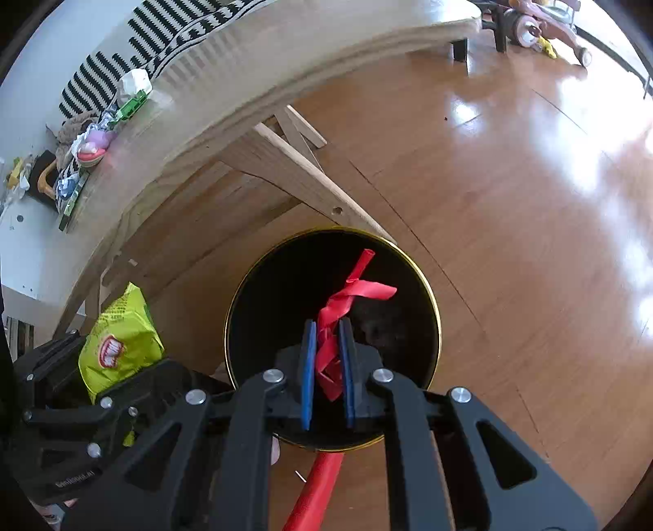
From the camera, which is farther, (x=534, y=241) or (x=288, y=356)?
(x=534, y=241)

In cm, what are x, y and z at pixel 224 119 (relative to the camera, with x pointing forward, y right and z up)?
(11.2, -5.6, 8.1)

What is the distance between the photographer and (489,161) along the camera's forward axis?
0.530 m

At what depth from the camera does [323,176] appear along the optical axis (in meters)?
0.307

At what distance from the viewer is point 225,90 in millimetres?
119

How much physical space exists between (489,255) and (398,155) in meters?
0.360

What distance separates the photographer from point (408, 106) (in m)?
0.653

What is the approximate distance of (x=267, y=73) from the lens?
0.350 feet

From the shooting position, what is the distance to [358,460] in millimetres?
430

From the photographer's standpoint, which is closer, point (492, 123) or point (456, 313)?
point (456, 313)

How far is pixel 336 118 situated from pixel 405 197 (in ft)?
1.289

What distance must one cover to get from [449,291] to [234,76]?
52.7 centimetres

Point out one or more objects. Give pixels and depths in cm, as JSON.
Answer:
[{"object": "wooden table", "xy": [286, 61], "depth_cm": 10.5}]

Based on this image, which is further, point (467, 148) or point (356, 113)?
point (356, 113)

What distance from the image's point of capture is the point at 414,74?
0.686 metres

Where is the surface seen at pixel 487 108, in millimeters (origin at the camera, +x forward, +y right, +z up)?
(566, 523, 518)

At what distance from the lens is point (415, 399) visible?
6.3 cm

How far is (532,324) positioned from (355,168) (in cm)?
60.2
